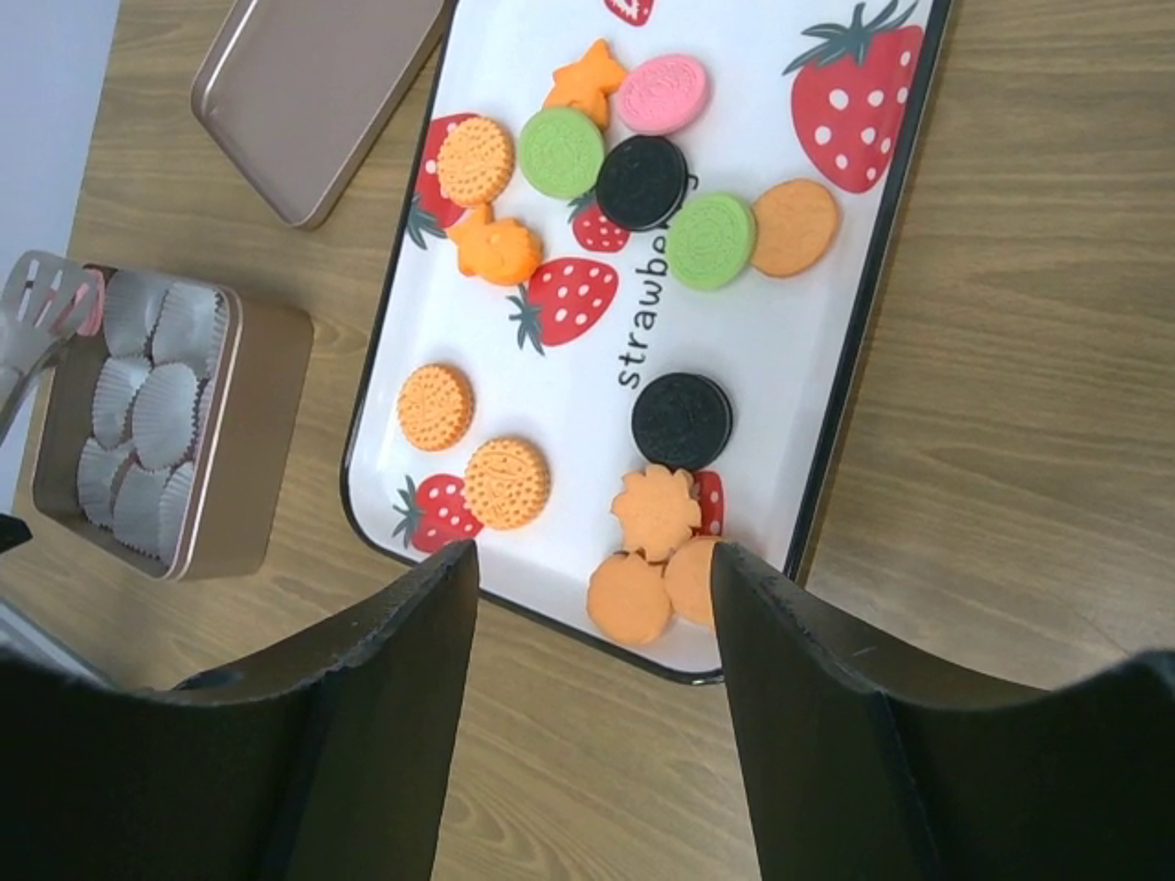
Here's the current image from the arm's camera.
- How far should the jaws open to grab the orange cookie seen at x=658, y=512? Answer in centimeters.
- Around 4 cm, I'd say.
